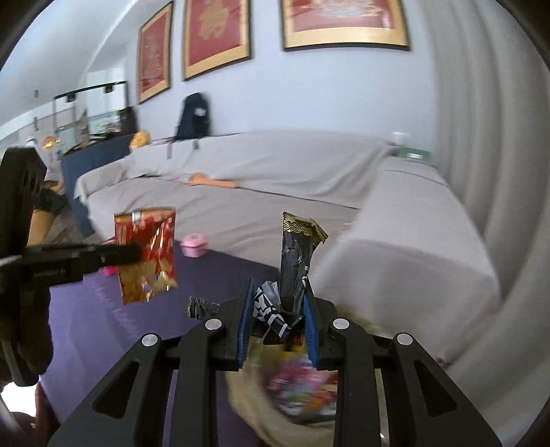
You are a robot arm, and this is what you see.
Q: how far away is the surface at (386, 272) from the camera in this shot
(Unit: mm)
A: roughly 277 millimetres
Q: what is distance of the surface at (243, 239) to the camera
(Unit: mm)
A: roughly 637 millimetres
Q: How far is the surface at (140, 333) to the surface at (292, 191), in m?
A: roughly 0.839 metres
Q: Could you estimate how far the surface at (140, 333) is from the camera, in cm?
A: roughly 28.3 centimetres
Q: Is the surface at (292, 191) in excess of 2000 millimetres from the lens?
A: no
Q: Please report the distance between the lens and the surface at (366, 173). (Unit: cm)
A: roughly 78.6 centimetres
